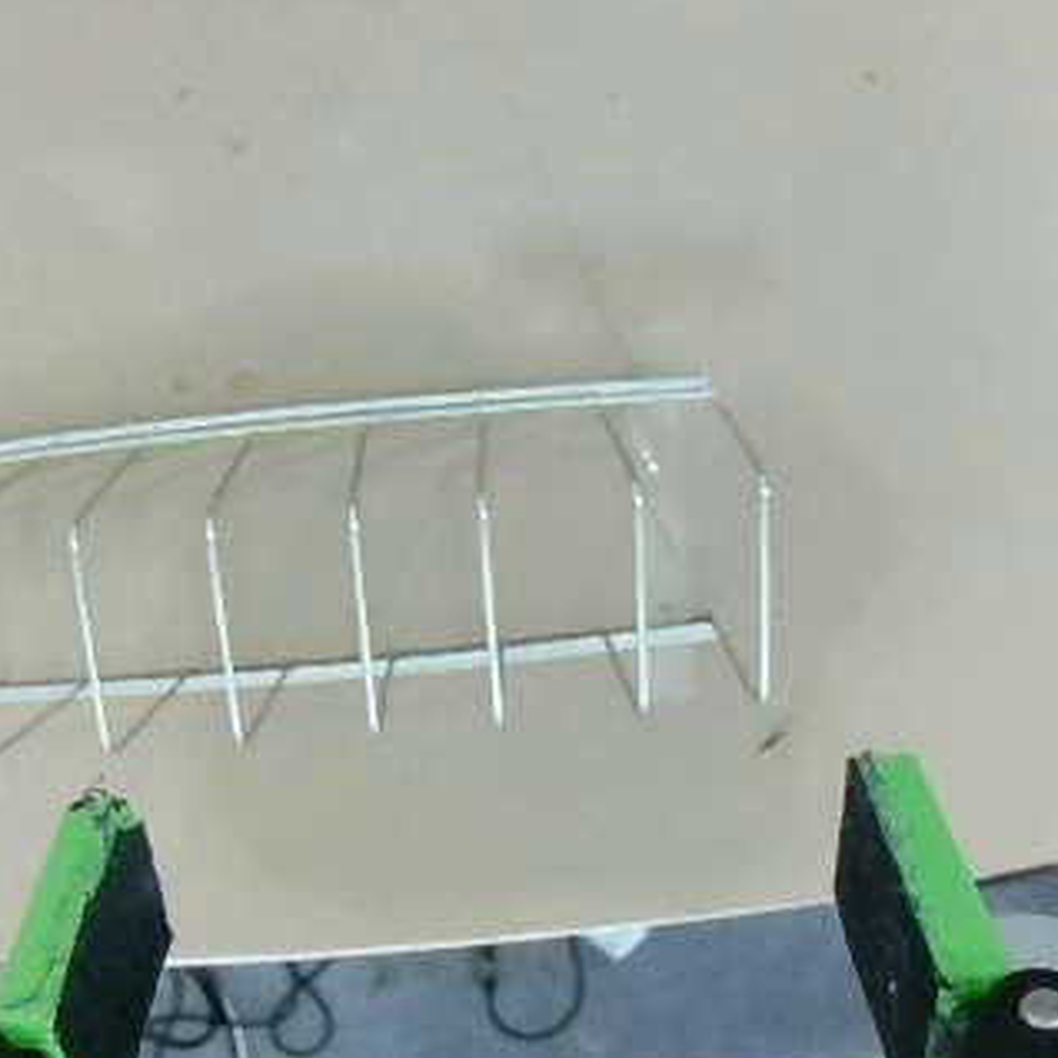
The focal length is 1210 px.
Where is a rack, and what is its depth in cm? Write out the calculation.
Pixel: (677, 454)
Edges: (246, 411), (268, 710)
Size in pixels = √((268 − 246)² + (710 − 411)²) = 300 px
Actual size ≈ 10.7 cm
Depth = focal length × actual size ÷ size in pixels = 1210 × 10.7 ÷ 300 = 43.2 cm
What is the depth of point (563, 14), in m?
0.366
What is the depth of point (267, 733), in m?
0.425
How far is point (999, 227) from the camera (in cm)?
38.9
